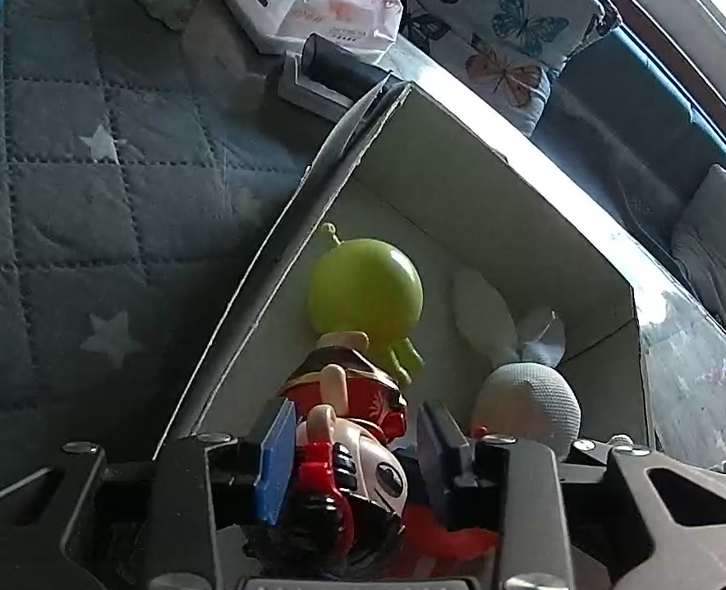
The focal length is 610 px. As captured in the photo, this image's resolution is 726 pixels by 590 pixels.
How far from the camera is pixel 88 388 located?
0.632 feet

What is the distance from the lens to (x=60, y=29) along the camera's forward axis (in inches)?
10.71

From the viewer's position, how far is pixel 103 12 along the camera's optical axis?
0.299 meters

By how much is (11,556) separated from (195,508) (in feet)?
0.088

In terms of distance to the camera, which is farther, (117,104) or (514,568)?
(117,104)

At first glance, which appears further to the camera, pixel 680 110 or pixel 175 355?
pixel 680 110

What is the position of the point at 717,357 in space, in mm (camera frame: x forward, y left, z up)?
(606, -402, -77)

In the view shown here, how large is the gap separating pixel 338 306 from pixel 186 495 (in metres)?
0.157

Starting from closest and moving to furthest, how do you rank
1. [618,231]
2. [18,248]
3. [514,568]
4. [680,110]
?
[514,568] → [18,248] → [618,231] → [680,110]

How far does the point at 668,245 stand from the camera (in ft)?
6.124

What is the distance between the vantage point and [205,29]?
1.140 ft

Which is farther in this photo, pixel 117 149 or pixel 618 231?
pixel 618 231

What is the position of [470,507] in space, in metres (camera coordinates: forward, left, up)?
(0.101, -0.019, -0.037)

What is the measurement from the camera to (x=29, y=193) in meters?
0.215

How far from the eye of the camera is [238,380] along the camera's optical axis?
0.743ft

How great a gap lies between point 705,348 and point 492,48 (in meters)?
1.104

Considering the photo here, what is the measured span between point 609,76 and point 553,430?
176.3 cm

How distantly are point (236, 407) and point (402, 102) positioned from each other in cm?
18.1

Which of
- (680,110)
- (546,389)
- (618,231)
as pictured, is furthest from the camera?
(680,110)

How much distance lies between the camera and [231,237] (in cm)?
27.1

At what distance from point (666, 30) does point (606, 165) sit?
936mm

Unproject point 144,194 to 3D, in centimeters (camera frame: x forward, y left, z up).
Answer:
(25.2, 9.6, 4.3)

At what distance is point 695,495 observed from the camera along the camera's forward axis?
0.079 m
